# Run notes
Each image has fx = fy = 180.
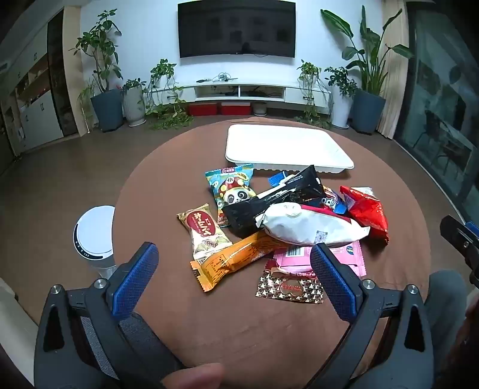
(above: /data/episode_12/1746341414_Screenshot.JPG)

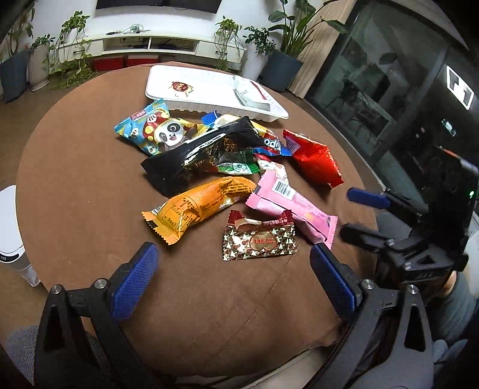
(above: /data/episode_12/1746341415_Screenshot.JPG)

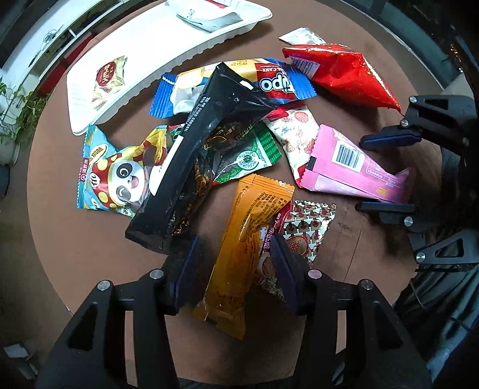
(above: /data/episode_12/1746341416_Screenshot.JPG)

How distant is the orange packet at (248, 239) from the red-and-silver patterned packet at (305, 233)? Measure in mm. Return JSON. {"value_mm": 41}
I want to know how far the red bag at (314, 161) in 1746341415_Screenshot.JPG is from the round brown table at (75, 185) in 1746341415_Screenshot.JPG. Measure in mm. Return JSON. {"value_mm": 335}
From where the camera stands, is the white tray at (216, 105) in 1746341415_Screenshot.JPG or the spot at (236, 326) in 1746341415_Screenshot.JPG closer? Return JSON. {"value": "spot at (236, 326) in 1746341415_Screenshot.JPG"}
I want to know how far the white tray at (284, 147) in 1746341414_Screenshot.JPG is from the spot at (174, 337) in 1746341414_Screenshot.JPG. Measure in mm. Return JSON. {"value_mm": 476}
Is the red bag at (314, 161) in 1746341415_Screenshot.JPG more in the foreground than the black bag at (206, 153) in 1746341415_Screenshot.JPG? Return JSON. {"value": false}
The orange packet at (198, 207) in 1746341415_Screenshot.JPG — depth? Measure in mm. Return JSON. {"value_mm": 174}
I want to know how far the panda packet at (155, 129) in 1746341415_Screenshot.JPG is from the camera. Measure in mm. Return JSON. {"value_mm": 198}
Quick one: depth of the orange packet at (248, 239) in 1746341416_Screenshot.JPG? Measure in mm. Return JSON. {"value_mm": 118}
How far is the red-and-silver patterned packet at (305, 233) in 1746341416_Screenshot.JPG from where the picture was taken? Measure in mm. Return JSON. {"value_mm": 122}
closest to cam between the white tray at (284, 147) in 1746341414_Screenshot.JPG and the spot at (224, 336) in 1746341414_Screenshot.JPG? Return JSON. {"value": "spot at (224, 336) in 1746341414_Screenshot.JPG"}
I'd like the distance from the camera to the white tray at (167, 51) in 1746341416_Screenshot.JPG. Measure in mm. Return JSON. {"value_mm": 183}
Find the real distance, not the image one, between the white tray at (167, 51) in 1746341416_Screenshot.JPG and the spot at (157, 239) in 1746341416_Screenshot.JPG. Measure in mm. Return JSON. {"value_mm": 236}
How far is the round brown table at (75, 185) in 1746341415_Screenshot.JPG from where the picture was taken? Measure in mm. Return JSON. {"value_mm": 164}
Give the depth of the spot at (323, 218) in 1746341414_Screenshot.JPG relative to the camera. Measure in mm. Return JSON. {"value_mm": 236}
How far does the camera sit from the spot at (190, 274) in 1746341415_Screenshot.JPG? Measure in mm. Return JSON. {"value_mm": 161}
